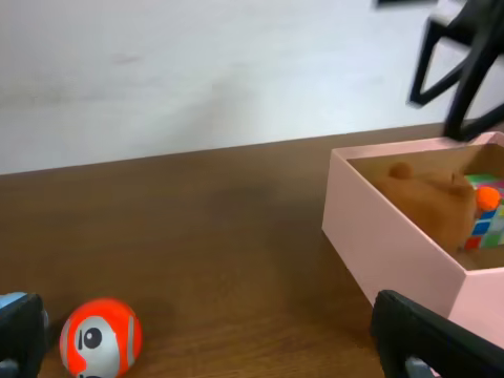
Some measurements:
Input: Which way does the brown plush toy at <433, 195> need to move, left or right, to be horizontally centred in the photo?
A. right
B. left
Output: B
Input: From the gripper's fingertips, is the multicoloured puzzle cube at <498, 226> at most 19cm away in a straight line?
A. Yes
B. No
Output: B
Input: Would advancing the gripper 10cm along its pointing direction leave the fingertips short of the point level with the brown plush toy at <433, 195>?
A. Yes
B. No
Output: A
